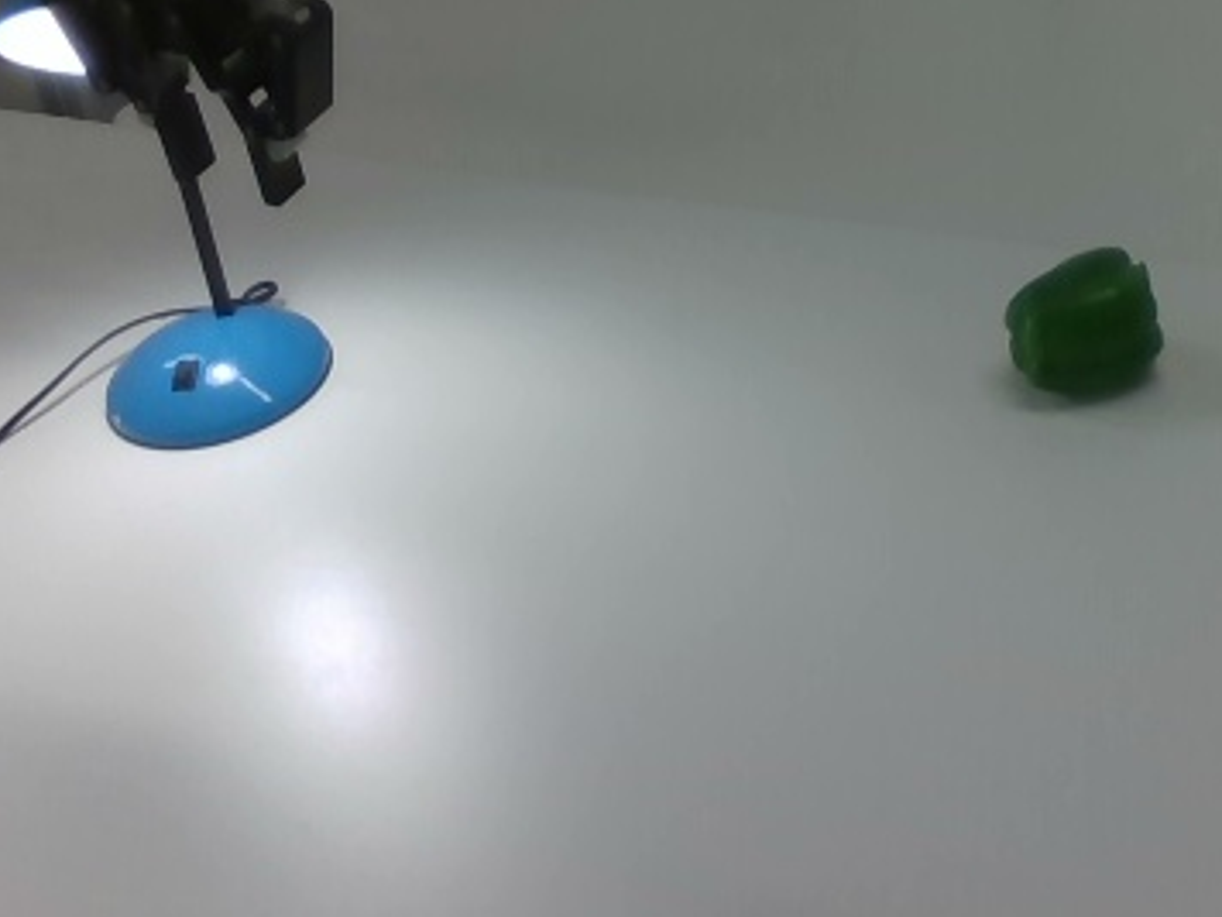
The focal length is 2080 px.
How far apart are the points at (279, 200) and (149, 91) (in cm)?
7.2
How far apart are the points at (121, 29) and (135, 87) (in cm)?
3.7
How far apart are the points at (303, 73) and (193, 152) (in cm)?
10.6
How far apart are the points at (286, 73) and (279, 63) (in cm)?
0.5
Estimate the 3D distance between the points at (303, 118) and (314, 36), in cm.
4.0
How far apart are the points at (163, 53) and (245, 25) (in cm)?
4.3
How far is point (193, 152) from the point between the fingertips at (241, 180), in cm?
2.6
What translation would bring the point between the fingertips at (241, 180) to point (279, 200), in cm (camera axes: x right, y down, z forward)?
2.2, 1.0, -2.0
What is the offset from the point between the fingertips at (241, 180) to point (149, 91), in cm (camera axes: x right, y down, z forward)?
-3.2, -3.7, -3.1
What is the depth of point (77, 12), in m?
0.890
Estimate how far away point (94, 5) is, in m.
0.894
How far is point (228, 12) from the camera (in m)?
0.846
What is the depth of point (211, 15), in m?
0.852
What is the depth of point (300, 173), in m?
0.913
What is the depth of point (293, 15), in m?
0.842
